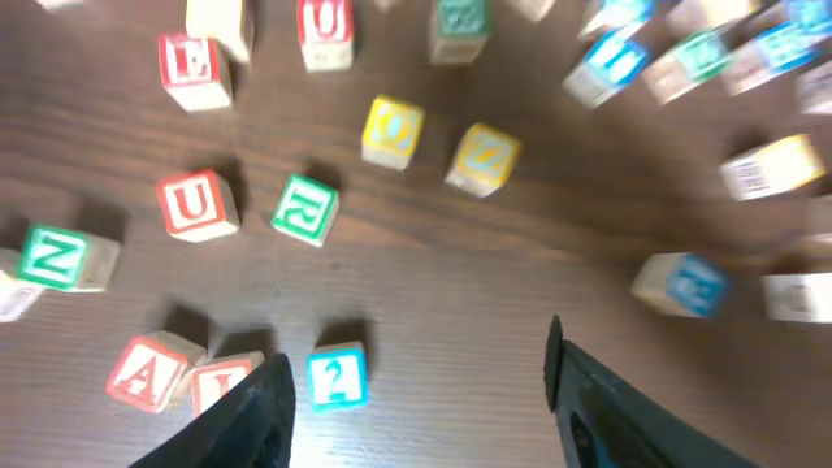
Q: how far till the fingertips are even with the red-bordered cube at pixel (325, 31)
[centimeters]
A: 20.0 cm
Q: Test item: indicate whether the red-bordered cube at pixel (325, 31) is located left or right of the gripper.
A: left
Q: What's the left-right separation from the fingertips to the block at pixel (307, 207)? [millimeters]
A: left 58 mm
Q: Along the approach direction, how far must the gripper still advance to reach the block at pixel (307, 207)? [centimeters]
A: 14.4 cm
